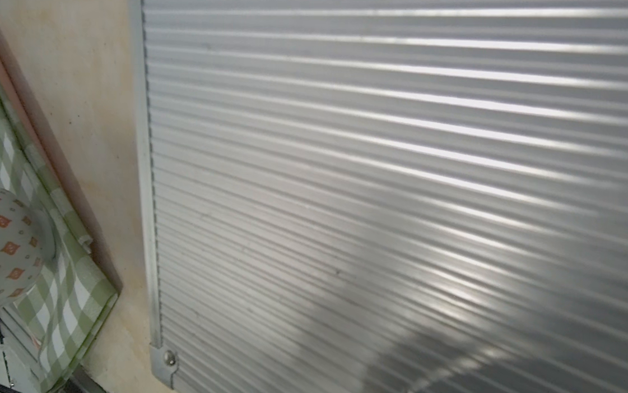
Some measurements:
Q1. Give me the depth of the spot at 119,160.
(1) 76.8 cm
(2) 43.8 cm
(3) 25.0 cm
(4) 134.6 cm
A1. 3

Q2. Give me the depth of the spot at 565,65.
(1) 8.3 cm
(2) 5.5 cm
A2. 2

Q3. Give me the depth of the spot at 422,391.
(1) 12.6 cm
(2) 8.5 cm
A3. 2

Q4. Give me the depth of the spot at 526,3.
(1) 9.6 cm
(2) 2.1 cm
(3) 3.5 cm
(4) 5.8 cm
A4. 4

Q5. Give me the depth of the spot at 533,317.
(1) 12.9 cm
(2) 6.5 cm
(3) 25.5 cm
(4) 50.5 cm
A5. 2

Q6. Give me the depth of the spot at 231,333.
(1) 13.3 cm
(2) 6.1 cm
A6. 1

